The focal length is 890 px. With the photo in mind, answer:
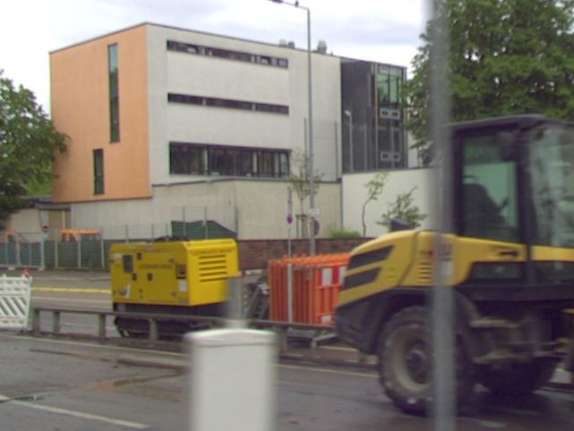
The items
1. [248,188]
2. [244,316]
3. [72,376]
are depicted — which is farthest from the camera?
[248,188]

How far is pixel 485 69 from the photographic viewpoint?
4471cm

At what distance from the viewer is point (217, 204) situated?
4924cm

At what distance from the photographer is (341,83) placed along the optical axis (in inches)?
2556

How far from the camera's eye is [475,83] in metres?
45.6

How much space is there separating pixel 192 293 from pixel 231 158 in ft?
157

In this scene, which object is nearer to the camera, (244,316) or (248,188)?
(244,316)

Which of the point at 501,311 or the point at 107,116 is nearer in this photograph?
the point at 501,311

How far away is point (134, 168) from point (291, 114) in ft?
39.9

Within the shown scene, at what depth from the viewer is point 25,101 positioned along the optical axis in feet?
196

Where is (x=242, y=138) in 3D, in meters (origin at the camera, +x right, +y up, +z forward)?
(-2.84, 4.82, 58.73)

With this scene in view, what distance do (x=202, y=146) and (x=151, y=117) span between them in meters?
3.79

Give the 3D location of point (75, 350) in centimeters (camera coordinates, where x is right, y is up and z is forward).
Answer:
(-322, -202, 1392)

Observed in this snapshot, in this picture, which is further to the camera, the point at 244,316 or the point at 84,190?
the point at 84,190

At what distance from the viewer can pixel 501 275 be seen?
25.0 ft

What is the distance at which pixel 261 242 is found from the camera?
136ft

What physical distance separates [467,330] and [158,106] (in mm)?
48355

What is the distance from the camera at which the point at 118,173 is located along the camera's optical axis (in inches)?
2224

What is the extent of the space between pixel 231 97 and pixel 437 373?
169ft

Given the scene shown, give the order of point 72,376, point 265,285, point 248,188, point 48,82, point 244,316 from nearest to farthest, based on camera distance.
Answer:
point 72,376, point 265,285, point 244,316, point 248,188, point 48,82

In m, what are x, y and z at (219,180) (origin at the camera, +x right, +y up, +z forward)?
(-4.21, 2.15, 57.43)

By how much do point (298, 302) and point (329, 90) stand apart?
51.8 m

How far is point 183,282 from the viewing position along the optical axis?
14.1m
